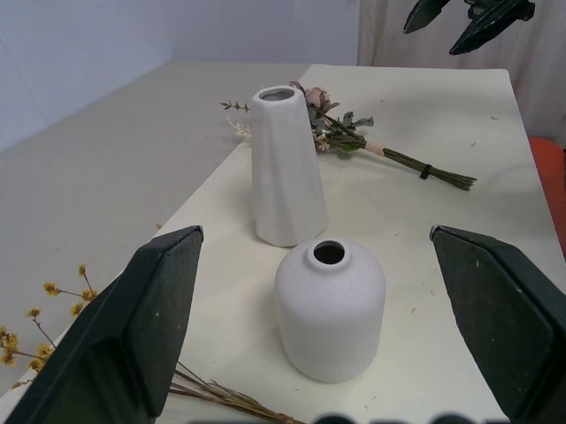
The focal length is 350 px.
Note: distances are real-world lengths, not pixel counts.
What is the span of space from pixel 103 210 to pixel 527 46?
1294 mm

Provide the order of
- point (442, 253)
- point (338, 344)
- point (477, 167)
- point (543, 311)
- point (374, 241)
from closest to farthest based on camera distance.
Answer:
point (543, 311)
point (442, 253)
point (338, 344)
point (374, 241)
point (477, 167)

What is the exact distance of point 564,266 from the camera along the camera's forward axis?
0.29m

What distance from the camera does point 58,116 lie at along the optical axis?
0.67 metres

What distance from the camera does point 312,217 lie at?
0.33 meters

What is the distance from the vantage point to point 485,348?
0.08 m

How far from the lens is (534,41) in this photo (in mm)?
1058

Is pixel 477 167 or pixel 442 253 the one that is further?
pixel 477 167

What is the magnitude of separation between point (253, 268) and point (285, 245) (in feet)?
0.13

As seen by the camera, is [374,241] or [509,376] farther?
[374,241]

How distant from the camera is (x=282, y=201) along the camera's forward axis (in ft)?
1.04

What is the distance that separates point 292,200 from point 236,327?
12.0cm

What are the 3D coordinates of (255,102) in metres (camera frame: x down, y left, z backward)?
(-0.089, 0.022, -0.276)

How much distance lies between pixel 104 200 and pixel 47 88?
37.5cm

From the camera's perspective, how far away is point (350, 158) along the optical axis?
1.448ft

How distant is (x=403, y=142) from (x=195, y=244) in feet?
1.38

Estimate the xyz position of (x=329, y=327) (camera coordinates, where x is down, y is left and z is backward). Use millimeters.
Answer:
(66, -27, -202)

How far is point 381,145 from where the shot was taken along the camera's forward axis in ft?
1.42

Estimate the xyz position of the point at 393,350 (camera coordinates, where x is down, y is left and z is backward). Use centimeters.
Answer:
(9.6, -7.7, -24.2)

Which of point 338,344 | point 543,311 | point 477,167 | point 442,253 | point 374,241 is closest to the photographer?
point 543,311

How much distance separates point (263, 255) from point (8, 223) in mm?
323

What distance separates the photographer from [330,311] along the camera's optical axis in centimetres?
20.0

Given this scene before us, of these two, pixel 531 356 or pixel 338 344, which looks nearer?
pixel 531 356
